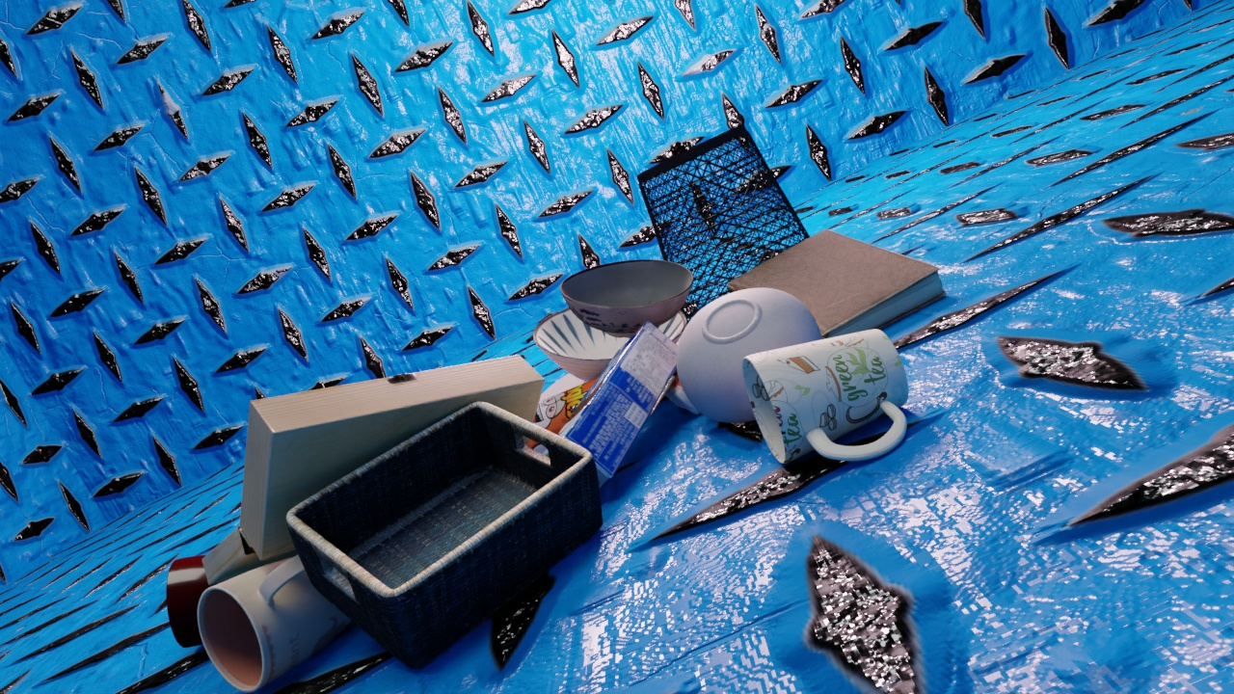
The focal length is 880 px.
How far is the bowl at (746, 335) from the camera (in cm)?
78.6
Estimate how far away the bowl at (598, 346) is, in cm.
102.8
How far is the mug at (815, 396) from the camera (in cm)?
61.6
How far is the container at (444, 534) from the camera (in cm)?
65.7
